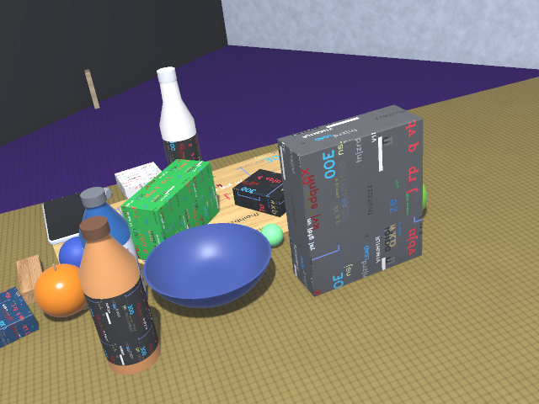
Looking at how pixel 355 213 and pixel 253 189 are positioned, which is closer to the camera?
pixel 355 213

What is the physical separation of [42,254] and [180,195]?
0.261m

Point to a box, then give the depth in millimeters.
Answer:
(171,204), 878 millimeters

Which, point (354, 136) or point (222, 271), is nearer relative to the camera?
point (354, 136)

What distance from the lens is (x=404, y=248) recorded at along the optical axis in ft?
2.688

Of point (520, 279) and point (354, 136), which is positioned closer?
point (354, 136)

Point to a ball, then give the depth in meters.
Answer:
(273, 234), 0.882 meters

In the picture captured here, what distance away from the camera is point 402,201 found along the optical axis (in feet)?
2.564

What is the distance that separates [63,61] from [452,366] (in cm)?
367.8

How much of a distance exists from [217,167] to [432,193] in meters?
0.418

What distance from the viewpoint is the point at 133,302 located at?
66.6 centimetres

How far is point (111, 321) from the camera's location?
66.4 centimetres

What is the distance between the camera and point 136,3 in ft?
13.750

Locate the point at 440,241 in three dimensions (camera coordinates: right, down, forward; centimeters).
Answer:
(24.9, 5.8, 86.2)

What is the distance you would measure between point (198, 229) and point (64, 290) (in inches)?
8.20

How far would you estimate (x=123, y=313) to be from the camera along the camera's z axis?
0.662 metres

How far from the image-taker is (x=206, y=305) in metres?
0.752

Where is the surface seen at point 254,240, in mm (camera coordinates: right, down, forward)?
(-21, 55, 855)

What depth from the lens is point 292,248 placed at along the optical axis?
809 mm
